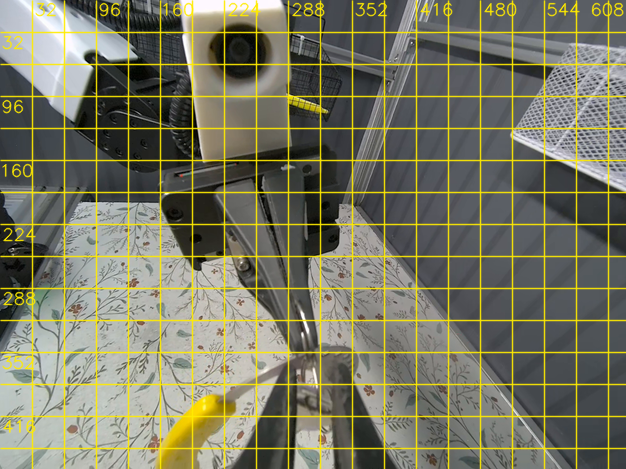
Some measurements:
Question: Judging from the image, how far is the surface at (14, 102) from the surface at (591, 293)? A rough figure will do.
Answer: Around 1.03 metres.

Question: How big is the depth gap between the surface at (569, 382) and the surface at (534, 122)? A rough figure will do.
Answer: Around 0.08 metres.

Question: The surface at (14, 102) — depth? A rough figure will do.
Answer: Around 0.50 metres.

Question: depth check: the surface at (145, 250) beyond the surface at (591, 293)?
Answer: Yes.

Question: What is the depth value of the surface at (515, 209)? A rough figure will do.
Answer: Around 0.47 metres.

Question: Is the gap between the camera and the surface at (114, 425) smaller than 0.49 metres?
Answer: Yes.

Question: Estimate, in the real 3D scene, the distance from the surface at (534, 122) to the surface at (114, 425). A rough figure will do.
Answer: Around 0.62 metres.

